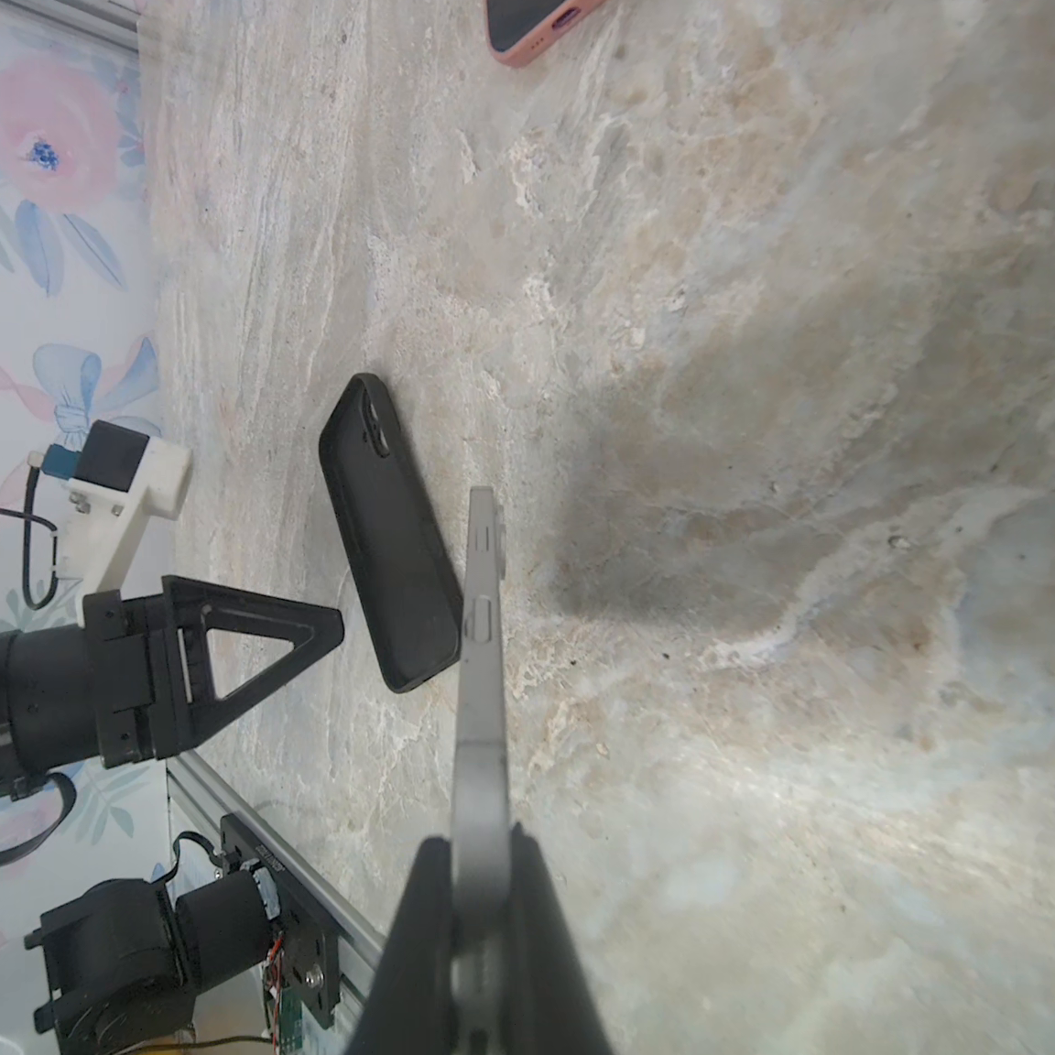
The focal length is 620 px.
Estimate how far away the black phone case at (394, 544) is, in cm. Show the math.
Actual size: about 15.9 cm
Edges: (348, 384), (433, 674)
Size in the image = sqrt((433 - 348)^2 + (674 - 384)^2) = 302 px
Depth = focal length * actual size / size in the image = 620 * 15.9 / 302 = 32.6 cm
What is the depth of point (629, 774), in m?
0.222
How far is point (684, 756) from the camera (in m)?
0.205
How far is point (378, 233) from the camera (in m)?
0.323
